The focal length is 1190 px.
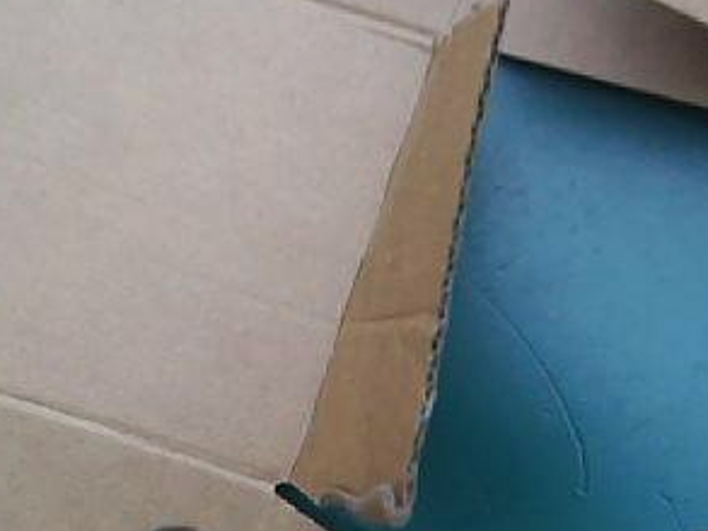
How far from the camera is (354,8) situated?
0.826 ft

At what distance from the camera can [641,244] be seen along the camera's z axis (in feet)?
0.804

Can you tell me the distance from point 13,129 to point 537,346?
0.119 metres

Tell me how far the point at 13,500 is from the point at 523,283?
114mm

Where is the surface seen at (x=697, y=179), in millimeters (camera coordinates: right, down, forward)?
(71, -18, 245)

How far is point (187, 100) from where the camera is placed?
254 millimetres

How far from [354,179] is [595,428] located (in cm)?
7.2

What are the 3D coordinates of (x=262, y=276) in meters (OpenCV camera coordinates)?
(-0.019, 0.002, 0.249)

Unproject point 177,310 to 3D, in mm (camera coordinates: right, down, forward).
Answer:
(-36, 9, 250)

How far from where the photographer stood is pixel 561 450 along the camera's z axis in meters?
0.243

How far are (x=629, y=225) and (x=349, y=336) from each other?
63mm

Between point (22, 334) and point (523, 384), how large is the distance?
0.105m

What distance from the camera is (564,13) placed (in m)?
0.247

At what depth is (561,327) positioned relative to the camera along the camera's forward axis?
0.805 ft

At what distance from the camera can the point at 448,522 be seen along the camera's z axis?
24.4cm

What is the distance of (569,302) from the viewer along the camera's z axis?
0.805 ft

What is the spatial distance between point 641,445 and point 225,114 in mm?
110

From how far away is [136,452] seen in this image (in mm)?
249
